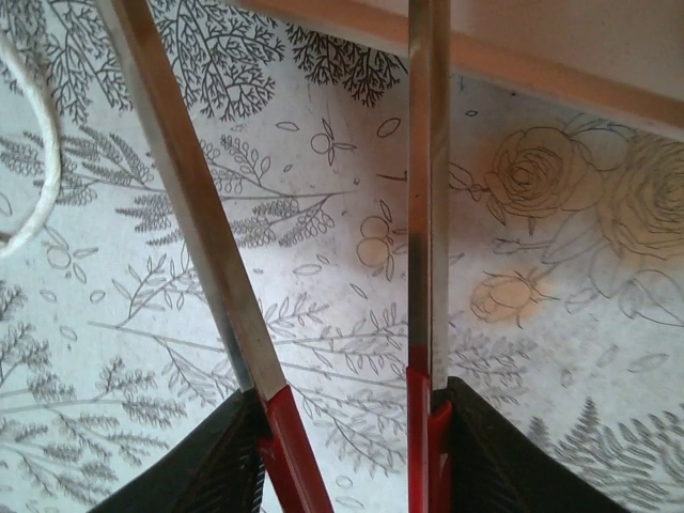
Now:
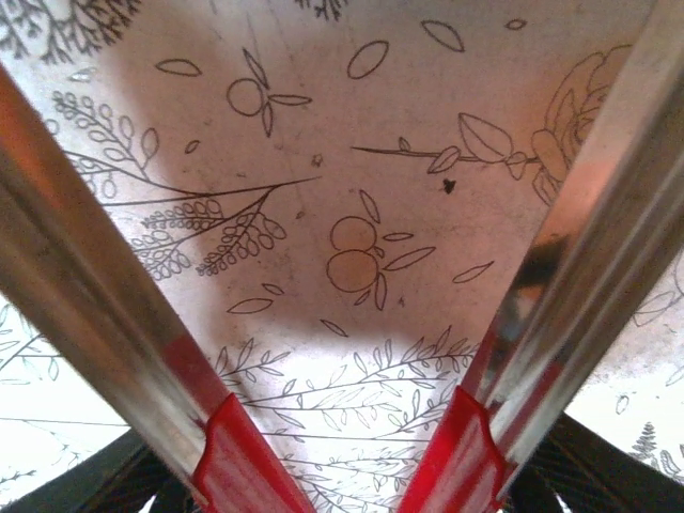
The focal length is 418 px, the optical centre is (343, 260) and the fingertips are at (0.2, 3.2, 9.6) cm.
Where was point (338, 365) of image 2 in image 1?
[359, 319]
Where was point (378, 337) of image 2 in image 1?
[387, 300]
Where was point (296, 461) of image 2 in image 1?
[324, 395]
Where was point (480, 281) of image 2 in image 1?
[455, 267]
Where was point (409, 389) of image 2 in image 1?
[406, 344]
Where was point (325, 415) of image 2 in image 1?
[347, 358]
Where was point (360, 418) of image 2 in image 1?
[371, 364]
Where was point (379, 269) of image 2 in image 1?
[390, 252]
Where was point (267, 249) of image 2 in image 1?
[322, 233]
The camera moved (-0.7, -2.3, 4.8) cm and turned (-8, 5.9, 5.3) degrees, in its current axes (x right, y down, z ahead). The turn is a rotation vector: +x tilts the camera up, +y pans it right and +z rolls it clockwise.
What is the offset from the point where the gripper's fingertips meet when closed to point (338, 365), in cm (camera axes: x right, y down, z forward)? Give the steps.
Match in image 1: (359, 319)
Lens distortion: small
With the camera's turn undone = (359, 319) rotated by (8, -5.9, -5.3) degrees = (319, 261)
Shift in y = 261 - 365 = -104 px
Pixels from centre = 261 - 260 = 1 px
Depth = (focal length * move down - pixels from centre * move ahead) / shift = (418 * (-2.3) - 1 * 4.8) / (-104) = (-961.4 - 4.8) / (-104) = -966.2 / (-104) = 9.3 cm
Right of the camera = (x - centre x) * depth / focal length = (338 - 343) * 9.3 / 418 = -0.1 cm
Down from the camera = (y - centre y) * depth / focal length = (365 - 260) * 9.3 / 418 = 2.3 cm
From the fingertips = (right, down, depth) - fingertips = (-0.1, 2.3, 9.3) - (0.2, 3.2, 9.6) = (-0.3, -0.9, -0.3) cm
Between the fingers? yes
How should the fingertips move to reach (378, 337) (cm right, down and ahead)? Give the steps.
Match in image 1: (387, 300)
Lens distortion: small
With the camera's turn undone = (387, 300) rotated by (8, -5.9, -5.3) degrees = (344, 239)
Shift in y = 239 - 337 = -98 px
Pixels from centre = 239 - 260 = -21 px
Depth = (focal length * move down - pixels from centre * move ahead) / shift = (418 * (-2.3) - (-21) * 4.8) / (-98) = (-961.4 - (-100.8)) / (-98) = -860.6 / (-98) = 8.8 cm
Right of the camera = (x - centre x) * depth / focal length = (378 - 343) * 8.8 / 418 = 0.7 cm
Down from the camera = (y - centre y) * depth / focal length = (337 - 260) * 8.8 / 418 = 1.6 cm
From the fingertips = (right, down, depth) - fingertips = (0.7, 1.6, 8.8) - (0.2, 3.2, 9.6) = (0.5, -1.6, -0.8) cm
Between the fingers? maybe
